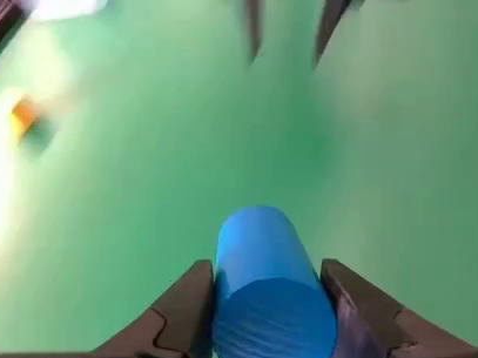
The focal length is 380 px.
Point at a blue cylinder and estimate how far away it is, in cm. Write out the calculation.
Location: (276, 323)
Opposite edges: (217, 295), (325, 295)
Apparent size = 325 - 217 = 108 px
True size: about 2.4 cm
Distance from the camera = focal length * true size / apparent size = 380 * 2.4 / 108 = 8.4 cm
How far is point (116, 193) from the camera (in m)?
0.347
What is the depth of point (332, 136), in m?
0.334
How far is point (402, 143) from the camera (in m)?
0.317
